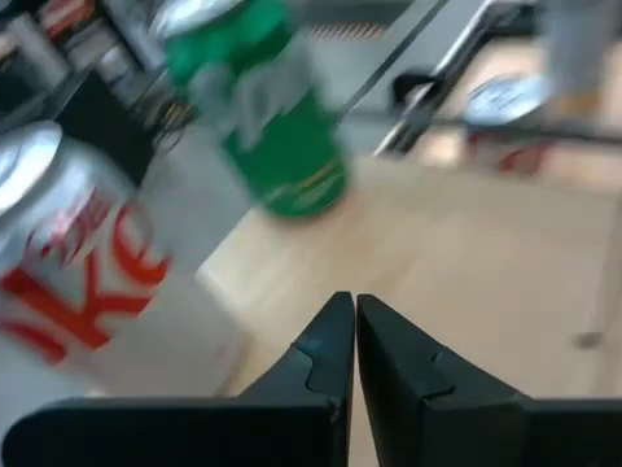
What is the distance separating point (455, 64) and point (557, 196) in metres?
0.408

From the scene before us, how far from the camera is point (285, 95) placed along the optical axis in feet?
0.631

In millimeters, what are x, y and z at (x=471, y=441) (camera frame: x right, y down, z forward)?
(17, 22, 44)

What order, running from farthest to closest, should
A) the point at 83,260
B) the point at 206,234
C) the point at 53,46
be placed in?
the point at 53,46
the point at 206,234
the point at 83,260

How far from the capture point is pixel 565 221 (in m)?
0.190

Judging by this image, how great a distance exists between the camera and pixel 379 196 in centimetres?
24.1

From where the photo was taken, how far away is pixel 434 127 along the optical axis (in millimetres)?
494

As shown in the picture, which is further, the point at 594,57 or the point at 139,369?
the point at 594,57

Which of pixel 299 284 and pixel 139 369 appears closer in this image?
pixel 139 369

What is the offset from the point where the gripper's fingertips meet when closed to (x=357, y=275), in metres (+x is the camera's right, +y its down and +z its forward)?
(0.012, 0.001, 0.102)

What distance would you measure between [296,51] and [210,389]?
0.151 m

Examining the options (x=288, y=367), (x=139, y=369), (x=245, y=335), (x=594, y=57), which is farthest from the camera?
(x=594, y=57)

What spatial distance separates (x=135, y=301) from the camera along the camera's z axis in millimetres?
128

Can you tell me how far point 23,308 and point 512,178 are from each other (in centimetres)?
21.6

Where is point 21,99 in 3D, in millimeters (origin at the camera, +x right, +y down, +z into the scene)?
(-1574, -729, 2283)

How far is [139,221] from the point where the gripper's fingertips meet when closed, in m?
0.072

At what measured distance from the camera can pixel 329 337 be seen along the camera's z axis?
78mm

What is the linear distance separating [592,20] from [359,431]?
1.215 feet

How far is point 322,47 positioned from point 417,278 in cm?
274.3

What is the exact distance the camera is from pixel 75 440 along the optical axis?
0.035m

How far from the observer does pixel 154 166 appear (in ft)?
7.942

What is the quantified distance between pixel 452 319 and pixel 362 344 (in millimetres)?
103

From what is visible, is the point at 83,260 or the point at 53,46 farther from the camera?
the point at 53,46

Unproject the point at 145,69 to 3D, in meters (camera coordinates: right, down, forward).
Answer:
(-1.240, -1.231, 3.159)

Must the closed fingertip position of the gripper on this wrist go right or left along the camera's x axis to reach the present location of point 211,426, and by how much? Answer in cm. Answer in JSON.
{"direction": "left", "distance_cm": 2.0}

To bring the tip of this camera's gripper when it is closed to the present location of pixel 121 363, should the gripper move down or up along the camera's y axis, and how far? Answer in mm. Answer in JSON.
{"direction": "down", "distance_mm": 22}

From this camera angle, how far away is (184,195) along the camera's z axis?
2.123m
